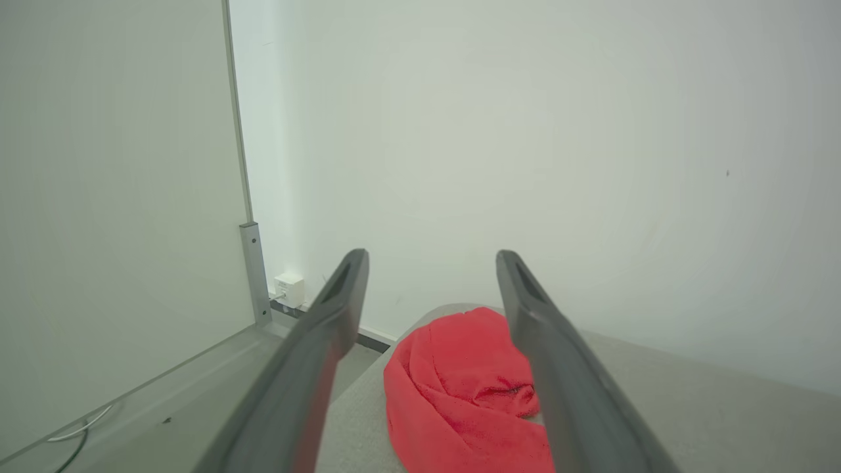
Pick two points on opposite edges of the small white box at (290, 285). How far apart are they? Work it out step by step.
True size ≈ 10.5 cm
Edges: (290, 273), (290, 307)
Apparent size = 307 - 273 = 34 px
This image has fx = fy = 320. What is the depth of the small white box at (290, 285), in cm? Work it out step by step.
Depth = focal length * true size / apparent size = 320 * 10.5 / 34 = 98.8 cm
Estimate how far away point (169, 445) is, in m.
0.664
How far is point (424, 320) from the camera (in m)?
0.519
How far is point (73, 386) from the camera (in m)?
0.584
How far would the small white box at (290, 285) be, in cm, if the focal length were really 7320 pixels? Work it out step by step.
Depth = focal length * true size / apparent size = 7320 * 10.5 / 34 = 2260.6 cm
